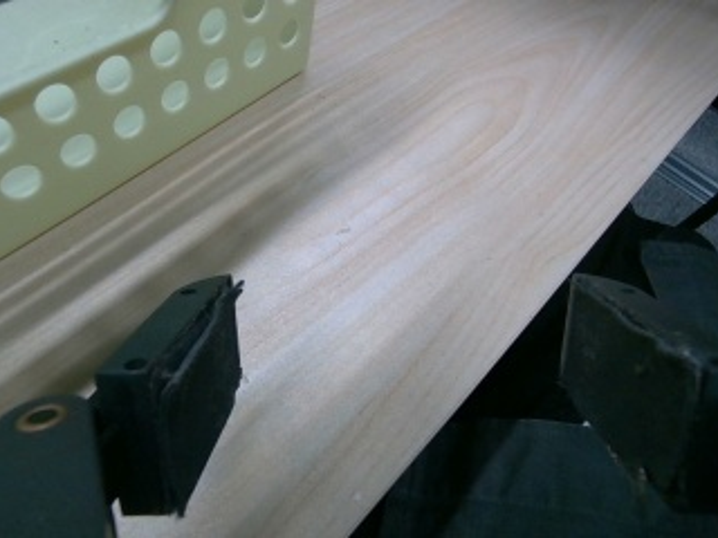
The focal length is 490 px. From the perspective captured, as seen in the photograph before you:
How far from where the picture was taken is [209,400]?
0.079 meters

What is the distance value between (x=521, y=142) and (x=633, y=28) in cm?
11.5

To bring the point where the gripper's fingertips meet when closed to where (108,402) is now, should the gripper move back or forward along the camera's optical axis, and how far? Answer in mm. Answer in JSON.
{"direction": "back", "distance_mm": 51}

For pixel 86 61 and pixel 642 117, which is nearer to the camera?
pixel 86 61

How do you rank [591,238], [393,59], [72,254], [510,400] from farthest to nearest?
[510,400] → [393,59] → [591,238] → [72,254]

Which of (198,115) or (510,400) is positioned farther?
(510,400)

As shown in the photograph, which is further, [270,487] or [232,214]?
[232,214]

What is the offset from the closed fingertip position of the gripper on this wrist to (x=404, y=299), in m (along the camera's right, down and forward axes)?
(0.003, 0.001, 0.028)

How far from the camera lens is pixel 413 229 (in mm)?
155

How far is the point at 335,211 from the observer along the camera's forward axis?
15.3 centimetres

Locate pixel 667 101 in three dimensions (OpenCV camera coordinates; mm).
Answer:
(135, -73, 210)

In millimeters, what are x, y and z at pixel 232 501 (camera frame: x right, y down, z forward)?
(-28, 52, 109)

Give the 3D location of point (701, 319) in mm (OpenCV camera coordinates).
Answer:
(179, 26, 250)

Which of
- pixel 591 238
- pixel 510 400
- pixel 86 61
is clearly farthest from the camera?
pixel 510 400

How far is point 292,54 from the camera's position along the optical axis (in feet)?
0.544

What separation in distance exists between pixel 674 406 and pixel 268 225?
4.40 inches

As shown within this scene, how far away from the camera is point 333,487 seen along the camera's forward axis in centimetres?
11.4

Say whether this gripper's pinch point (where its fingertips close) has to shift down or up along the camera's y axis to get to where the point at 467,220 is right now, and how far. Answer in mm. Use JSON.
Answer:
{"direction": "up", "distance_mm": 23}

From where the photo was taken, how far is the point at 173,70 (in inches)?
5.07

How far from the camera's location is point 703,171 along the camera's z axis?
4.123ft

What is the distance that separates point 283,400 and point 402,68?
0.453 ft

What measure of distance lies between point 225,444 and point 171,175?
0.083m

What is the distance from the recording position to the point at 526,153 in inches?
7.09

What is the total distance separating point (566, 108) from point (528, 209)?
60 mm

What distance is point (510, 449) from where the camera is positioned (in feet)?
0.693

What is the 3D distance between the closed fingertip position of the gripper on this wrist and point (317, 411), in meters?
0.036

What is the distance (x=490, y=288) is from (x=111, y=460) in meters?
0.114
